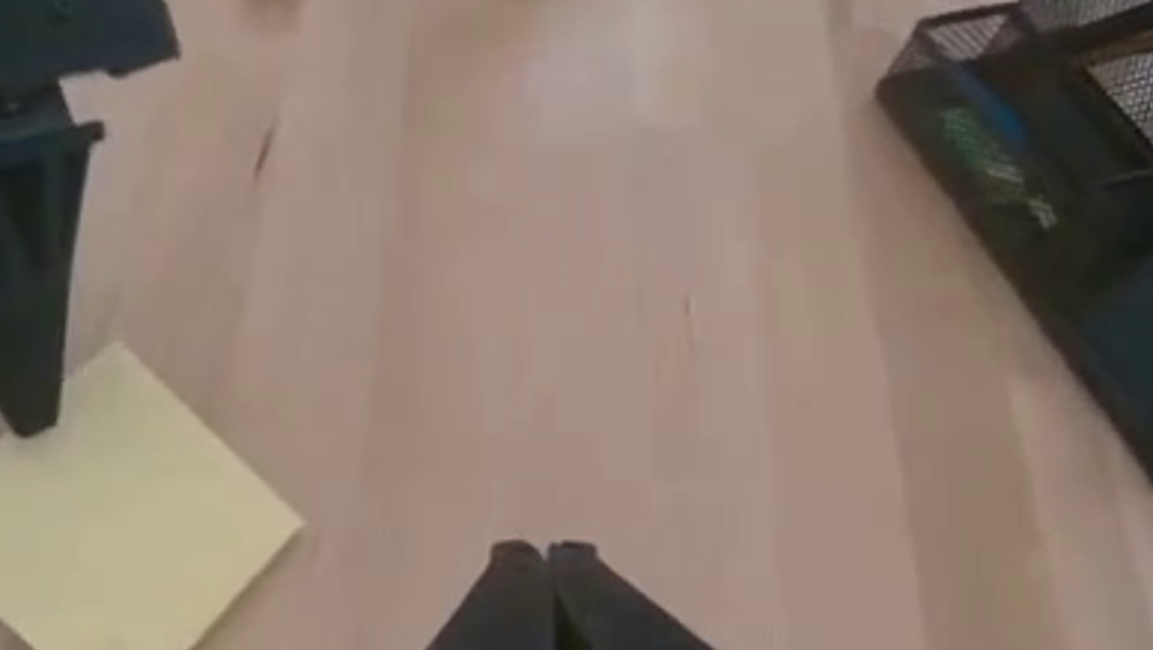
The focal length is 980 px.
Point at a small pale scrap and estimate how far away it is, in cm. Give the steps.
Pixel: (108, 529)
Opposite edges: (6, 435), (213, 623)
Size in pixels = √((213 - 6)² + (623 - 435)²) = 280 px
Actual size ≈ 7.7 cm
Depth = focal length × actual size / size in pixels = 980 × 7.7 / 280 = 26.9 cm
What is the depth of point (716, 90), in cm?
41.6
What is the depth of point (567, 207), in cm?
37.7
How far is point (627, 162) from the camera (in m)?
0.39
